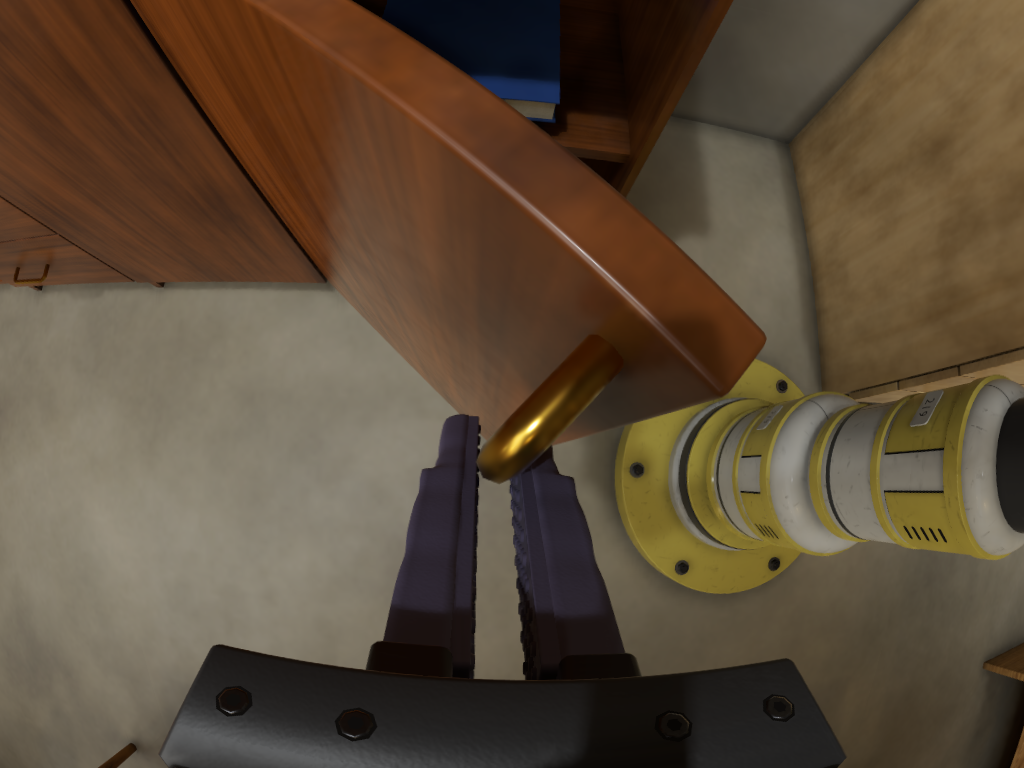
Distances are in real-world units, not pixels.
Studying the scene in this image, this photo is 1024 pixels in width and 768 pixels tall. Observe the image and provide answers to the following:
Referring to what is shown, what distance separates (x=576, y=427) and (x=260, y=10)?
0.557 feet

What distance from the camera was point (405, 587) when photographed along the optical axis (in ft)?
0.28

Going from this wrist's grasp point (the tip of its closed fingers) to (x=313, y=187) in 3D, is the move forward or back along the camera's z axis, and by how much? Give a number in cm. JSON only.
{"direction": "forward", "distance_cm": 5.5}

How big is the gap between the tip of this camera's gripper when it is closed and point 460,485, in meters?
0.05

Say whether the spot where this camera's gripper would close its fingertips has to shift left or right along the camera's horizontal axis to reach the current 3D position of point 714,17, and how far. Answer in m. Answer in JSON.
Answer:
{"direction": "right", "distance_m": 0.140}

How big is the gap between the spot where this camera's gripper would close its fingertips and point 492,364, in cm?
6.2

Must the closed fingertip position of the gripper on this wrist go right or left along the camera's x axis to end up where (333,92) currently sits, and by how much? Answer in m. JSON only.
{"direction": "left", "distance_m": 0.037}

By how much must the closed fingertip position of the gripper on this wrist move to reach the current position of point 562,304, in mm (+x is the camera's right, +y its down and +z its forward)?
(16, -35, -62)

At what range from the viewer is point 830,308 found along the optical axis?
0.87 meters

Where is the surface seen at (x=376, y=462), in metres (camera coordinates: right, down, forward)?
(-0.224, 0.130, 0.820)

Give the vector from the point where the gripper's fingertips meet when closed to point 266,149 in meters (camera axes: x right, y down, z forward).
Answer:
(-0.131, -0.149, 0.074)

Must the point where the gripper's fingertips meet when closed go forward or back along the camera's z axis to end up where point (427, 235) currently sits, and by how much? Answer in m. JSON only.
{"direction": "back", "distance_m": 0.026}

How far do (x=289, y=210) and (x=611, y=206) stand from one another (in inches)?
15.56

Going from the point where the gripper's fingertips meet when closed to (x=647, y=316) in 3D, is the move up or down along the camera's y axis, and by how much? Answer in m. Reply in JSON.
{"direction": "up", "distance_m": 0.030}

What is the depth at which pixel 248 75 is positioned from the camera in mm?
145

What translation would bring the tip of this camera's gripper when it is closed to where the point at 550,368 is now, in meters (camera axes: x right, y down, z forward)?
(0.017, -0.023, -0.014)

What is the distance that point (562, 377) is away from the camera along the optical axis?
10.1 centimetres

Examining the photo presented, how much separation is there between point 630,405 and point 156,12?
302 millimetres

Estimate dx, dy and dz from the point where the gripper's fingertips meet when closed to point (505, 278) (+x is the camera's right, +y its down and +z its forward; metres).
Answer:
(0.004, -0.043, -0.047)

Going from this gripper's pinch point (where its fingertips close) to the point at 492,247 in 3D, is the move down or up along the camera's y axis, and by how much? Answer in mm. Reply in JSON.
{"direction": "up", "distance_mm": 48}
